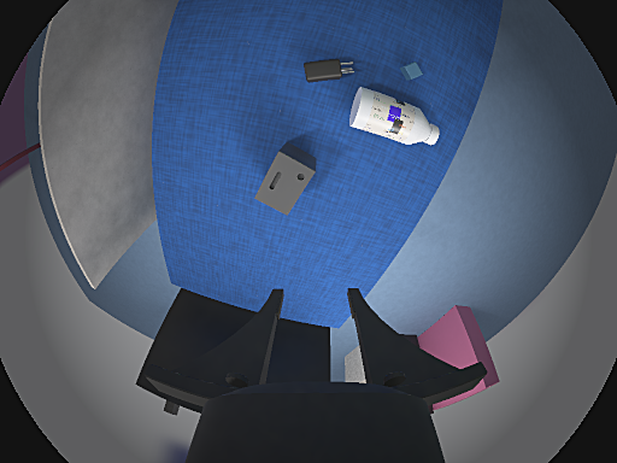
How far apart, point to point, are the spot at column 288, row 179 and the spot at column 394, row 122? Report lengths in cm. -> 15.0
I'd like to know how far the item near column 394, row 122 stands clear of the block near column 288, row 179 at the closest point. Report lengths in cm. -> 6.9
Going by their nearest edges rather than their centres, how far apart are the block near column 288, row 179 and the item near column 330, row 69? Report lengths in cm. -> 9.3
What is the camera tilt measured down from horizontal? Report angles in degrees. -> 55
